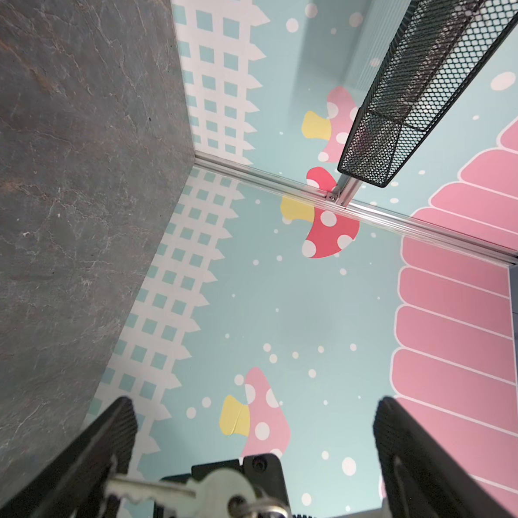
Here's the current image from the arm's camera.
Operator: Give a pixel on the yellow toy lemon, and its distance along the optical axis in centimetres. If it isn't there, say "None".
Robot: None
